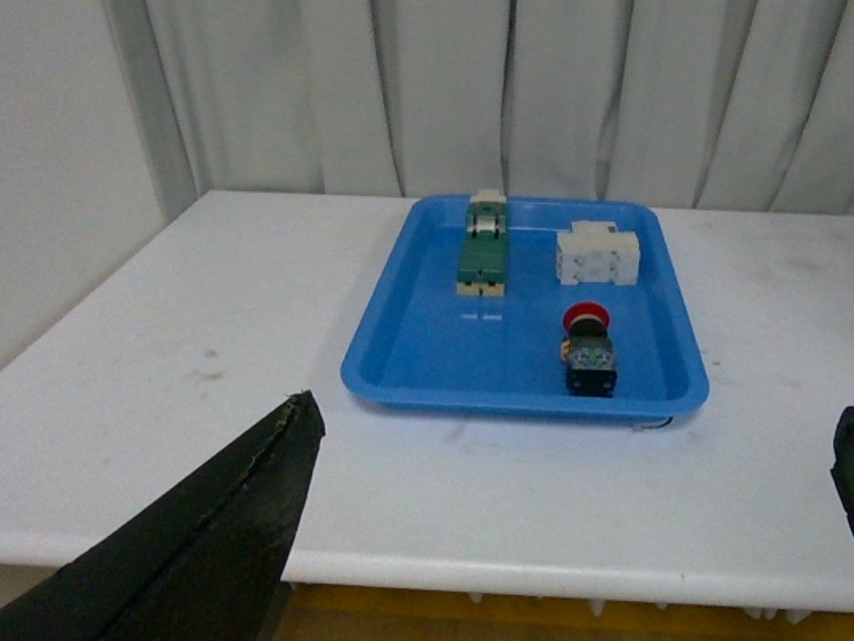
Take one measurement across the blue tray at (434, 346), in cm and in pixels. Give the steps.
True size ~ 26.1 cm
Opposite edges: (372, 297), (687, 315)
Size in pixels = sqrt((687 - 372)**2 + (315 - 297)**2) = 316 px
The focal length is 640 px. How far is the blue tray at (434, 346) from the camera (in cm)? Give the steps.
Distance = focal length * true size / size in pixels = 640 * 26.1 / 316 = 52.9 cm
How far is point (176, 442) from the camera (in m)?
0.44
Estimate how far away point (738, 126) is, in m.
0.68
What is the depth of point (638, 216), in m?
0.68
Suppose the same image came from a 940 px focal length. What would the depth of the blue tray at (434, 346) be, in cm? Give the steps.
Distance = focal length * true size / size in pixels = 940 * 26.1 / 316 = 77.6 cm
